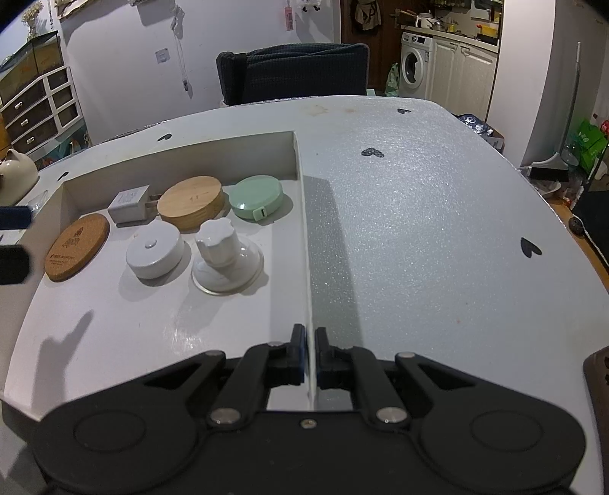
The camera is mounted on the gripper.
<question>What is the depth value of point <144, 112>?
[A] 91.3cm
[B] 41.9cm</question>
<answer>A</answer>
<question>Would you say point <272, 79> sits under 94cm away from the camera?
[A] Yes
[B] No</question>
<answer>A</answer>
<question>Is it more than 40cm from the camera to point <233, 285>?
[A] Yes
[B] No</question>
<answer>B</answer>
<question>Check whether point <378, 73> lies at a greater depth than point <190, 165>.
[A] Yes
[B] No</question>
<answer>A</answer>
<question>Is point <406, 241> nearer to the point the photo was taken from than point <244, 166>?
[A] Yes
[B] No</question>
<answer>A</answer>
